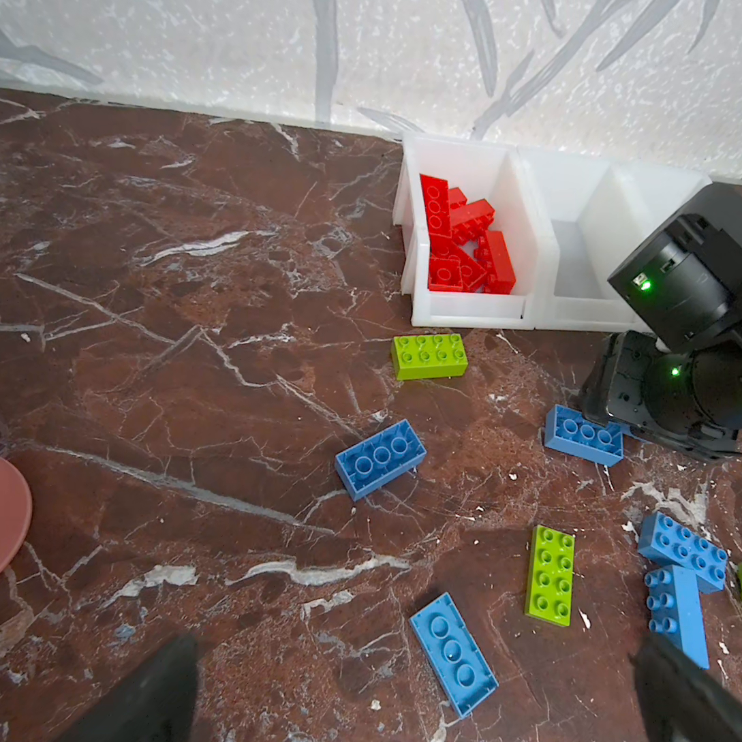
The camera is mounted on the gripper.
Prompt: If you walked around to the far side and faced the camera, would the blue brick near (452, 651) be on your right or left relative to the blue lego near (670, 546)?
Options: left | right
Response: right

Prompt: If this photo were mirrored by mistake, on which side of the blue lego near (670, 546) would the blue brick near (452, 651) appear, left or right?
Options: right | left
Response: right

